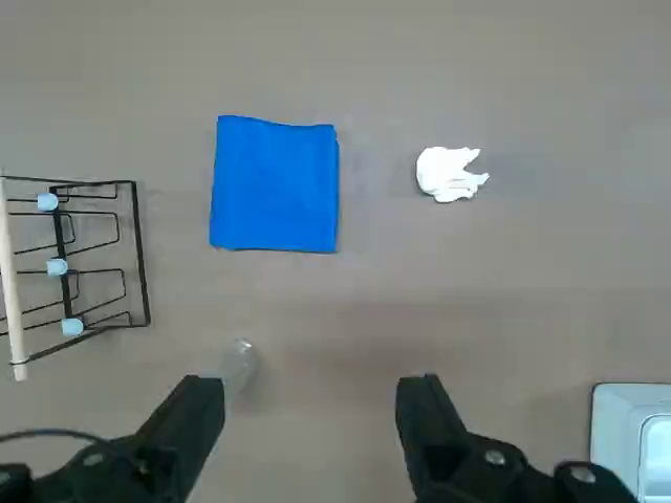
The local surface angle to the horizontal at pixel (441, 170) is 6 deg.
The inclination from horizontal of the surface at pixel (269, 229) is 3 deg.
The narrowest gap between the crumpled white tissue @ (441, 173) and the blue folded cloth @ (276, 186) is 0.11 metres.
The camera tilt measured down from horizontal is 85 deg.
